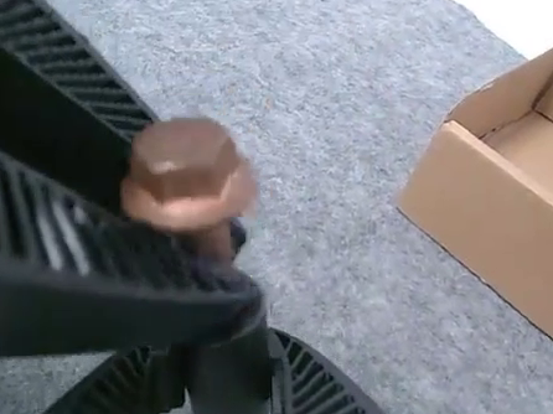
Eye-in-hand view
the sleeve at pixel (226, 402) depth: 11.9 centimeters
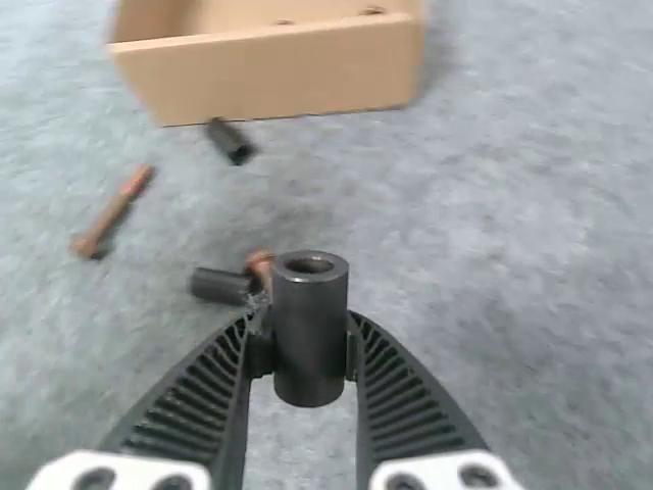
pixel (240, 39) depth: 26.8 centimeters
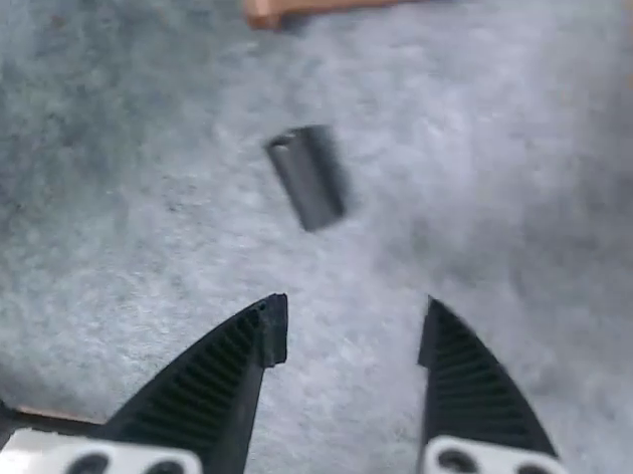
pixel (605, 246) depth: 17.8 centimeters
